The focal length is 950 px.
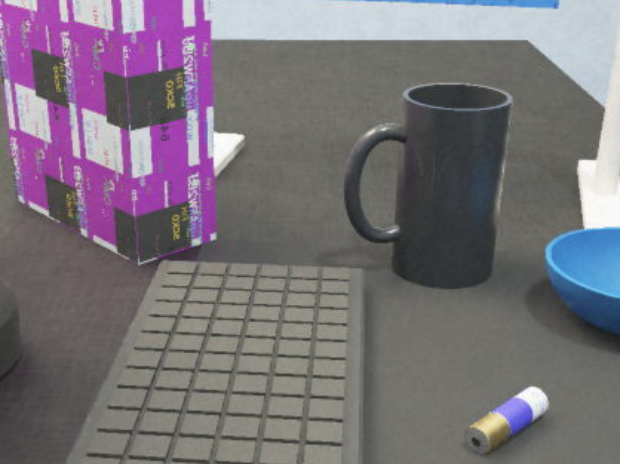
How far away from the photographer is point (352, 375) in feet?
1.566

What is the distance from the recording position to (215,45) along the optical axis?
1.289 m

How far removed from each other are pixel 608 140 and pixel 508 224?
96mm

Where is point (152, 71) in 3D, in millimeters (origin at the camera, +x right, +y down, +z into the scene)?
(-98, -99, 593)

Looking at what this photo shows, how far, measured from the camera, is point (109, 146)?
61.6cm

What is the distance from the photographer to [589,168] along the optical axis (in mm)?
796

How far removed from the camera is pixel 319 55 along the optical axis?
1.236 m

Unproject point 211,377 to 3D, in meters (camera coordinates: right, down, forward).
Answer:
(-0.049, 0.072, 0.466)

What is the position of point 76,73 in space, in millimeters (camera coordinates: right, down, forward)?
(-152, -103, 622)

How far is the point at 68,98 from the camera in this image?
2.090ft

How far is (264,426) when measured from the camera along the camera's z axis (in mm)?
433

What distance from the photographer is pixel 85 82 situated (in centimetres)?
61.7

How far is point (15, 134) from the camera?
0.708 m
